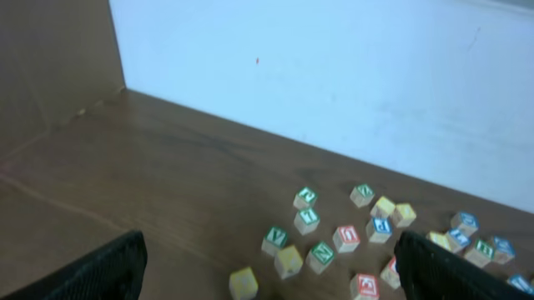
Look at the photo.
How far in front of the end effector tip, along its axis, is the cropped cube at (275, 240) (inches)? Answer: Estimated 9.4in.
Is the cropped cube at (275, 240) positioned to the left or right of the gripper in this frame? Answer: I'd say right.
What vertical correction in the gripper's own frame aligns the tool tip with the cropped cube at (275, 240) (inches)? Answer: Go 9.2in down.
